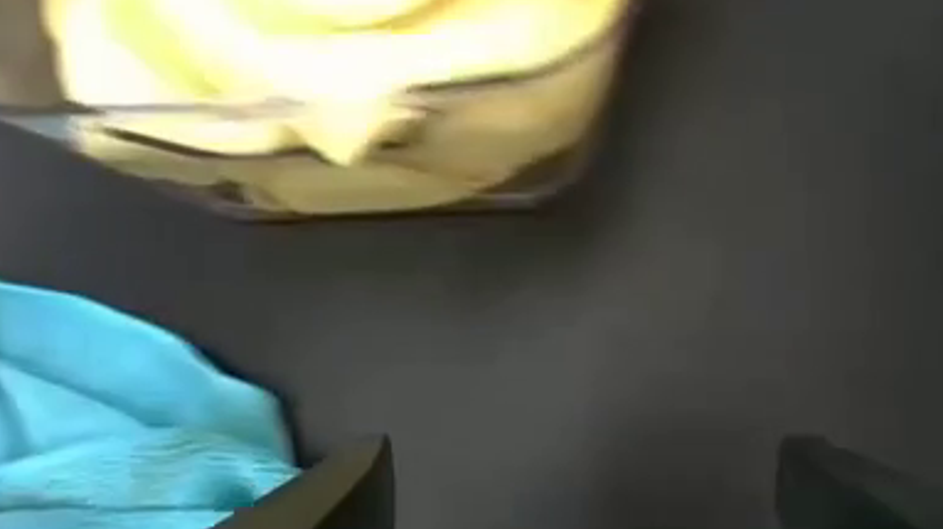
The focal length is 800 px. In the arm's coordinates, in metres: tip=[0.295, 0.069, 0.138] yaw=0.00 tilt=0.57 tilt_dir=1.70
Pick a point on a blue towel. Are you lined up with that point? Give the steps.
Blue towel: at (30, 399)
Going straight down, the gripper lands at: (588, 506)
Offset right in the picture ≈ -0.173 m
Offset up in the picture ≈ 0.033 m
Picture right, in the arm's axes = (cos(yaw), sin(yaw)) = (cos(0.00), sin(0.00)) = (1.000, 0.000)
Picture up, in the arm's axes = (-sin(yaw), cos(yaw)) = (0.000, 1.000)
Move = offset right × picture right + offset up × picture up = -0.173 × (1.000, 0.000) + 0.033 × (0.000, 1.000) = (-0.173, 0.033) m
New position = tip + move = (0.295, 0.069) + (-0.173, 0.033) = (0.122, 0.102) m
Length of the move = √((-0.173)² + 0.033²) = 0.176 m
Lined up (within 0.02 m)? 0.176 ≥ 0.02, so no
